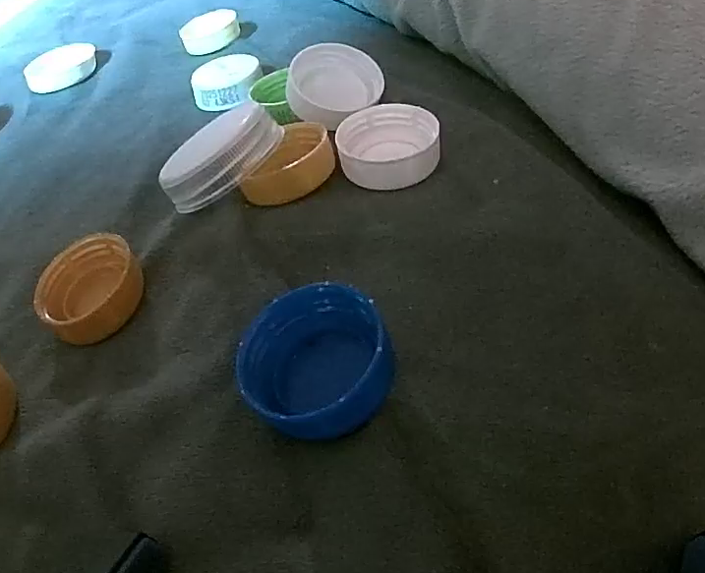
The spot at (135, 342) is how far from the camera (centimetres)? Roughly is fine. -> roughly 14 centimeters
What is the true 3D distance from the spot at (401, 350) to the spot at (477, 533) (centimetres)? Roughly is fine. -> roughly 4 centimeters
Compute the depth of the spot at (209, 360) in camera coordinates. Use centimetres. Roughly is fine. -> roughly 13 centimeters
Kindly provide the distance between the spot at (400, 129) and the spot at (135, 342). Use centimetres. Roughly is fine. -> roughly 9 centimeters
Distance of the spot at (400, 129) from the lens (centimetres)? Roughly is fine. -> roughly 17 centimeters
